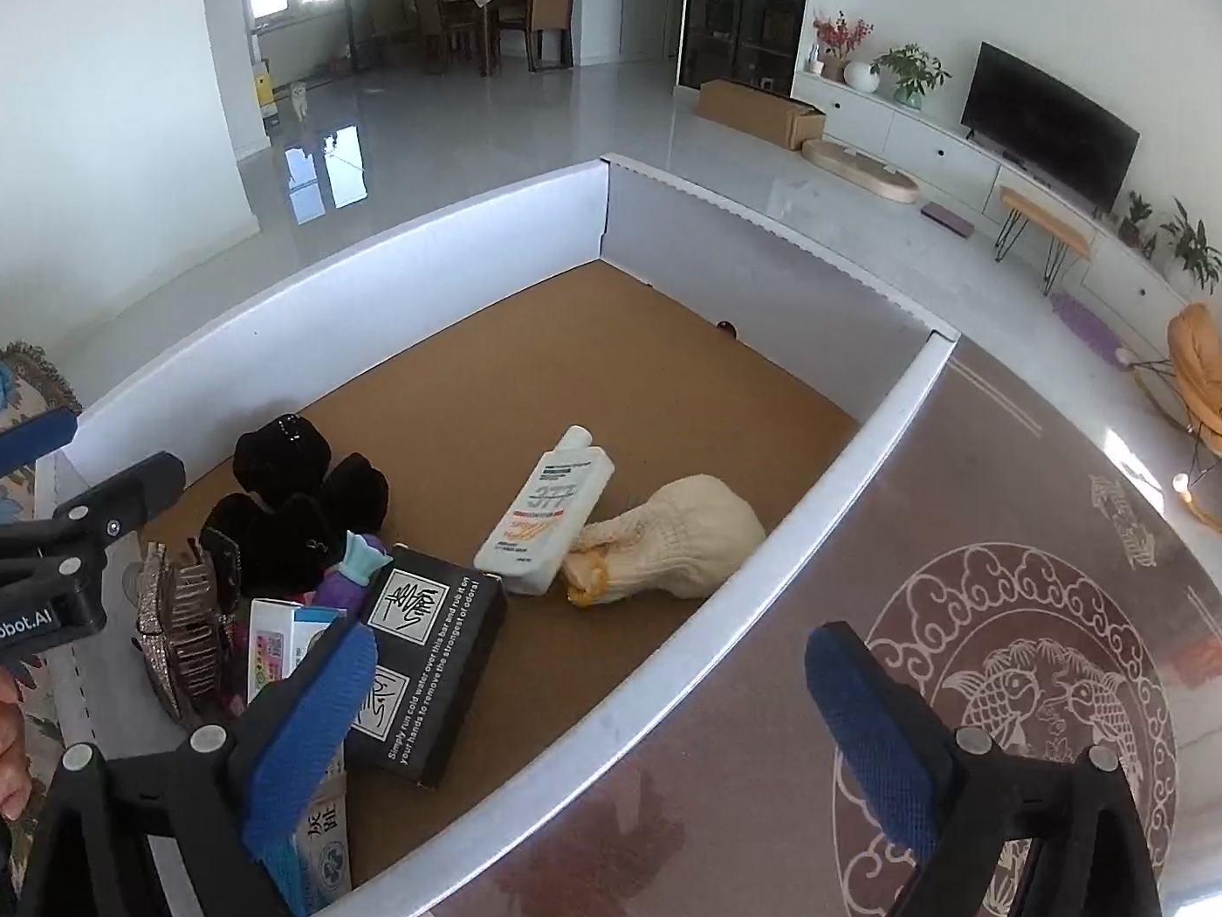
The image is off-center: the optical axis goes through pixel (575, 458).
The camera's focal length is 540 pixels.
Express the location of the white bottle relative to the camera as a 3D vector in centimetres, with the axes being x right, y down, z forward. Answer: (-2.0, 2.1, 26.7)
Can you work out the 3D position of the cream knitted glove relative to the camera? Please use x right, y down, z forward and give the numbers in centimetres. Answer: (4.0, 3.1, 24.4)
